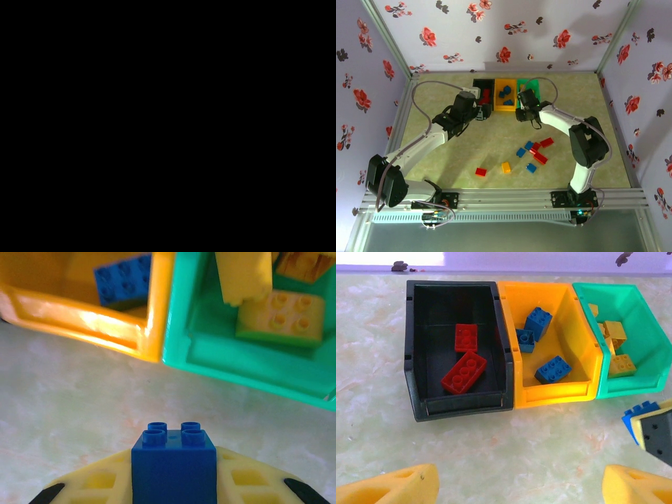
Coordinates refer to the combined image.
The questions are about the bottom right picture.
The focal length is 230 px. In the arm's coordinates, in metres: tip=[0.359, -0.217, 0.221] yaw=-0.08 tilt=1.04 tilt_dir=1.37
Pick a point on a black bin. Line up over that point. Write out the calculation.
Black bin: pixel (414, 350)
Spot straight below the gripper: (487, 497)
Gap right in the image ≈ -0.100 m
Gap up in the image ≈ 0.143 m
Image right, in the arm's axes = (cos(yaw), sin(yaw)) = (cos(-0.08), sin(-0.08)) = (0.997, -0.080)
Image up, in the arm's axes = (-sin(yaw), cos(yaw)) = (0.080, 0.997)
Move = gap right × image right + gap up × image up = -0.100 × (0.997, -0.080) + 0.143 × (0.080, 0.997) = (-0.088, 0.151) m
Goal = tip + move = (0.359, -0.217) + (-0.088, 0.151) = (0.271, -0.066) m
Distance to move = √((-0.088)² + 0.151²) = 0.175 m
Lined up already (within 0.02 m)? 0.175 ≥ 0.02, so no
